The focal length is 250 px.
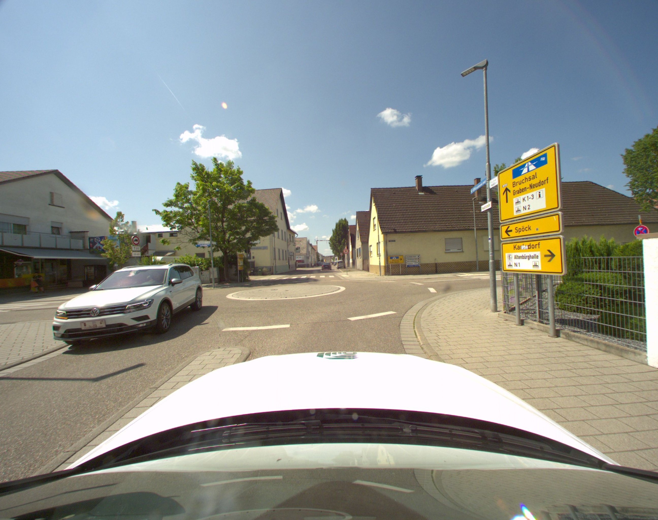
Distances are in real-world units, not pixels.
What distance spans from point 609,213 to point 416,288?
2548 centimetres

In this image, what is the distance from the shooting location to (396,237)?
873 inches

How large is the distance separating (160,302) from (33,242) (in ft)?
75.5

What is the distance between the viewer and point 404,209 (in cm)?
2387

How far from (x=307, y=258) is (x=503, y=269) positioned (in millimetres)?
68219

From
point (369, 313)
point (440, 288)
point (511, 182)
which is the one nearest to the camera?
point (511, 182)

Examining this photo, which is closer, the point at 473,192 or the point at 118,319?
the point at 118,319

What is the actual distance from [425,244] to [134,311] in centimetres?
2126

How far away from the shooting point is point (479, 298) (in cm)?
820

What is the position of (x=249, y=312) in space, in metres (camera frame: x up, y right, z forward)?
(-1.67, -2.62, 7.64)

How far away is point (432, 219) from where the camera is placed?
23.0 metres

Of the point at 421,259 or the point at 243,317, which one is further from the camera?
the point at 421,259

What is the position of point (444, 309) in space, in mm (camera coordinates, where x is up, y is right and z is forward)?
(-1409, 3099, 6899)

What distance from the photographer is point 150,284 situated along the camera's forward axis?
6.06 m

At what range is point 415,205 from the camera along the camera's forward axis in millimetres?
24183

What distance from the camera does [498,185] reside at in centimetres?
545

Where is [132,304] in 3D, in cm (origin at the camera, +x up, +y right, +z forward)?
(-96, -430, 526)

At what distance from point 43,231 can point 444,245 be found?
113 feet

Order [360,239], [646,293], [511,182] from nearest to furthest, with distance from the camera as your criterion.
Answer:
[646,293] → [511,182] → [360,239]

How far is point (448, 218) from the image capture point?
2301 cm

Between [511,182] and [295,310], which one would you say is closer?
[511,182]

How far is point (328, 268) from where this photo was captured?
45150 mm

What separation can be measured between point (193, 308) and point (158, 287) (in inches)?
104
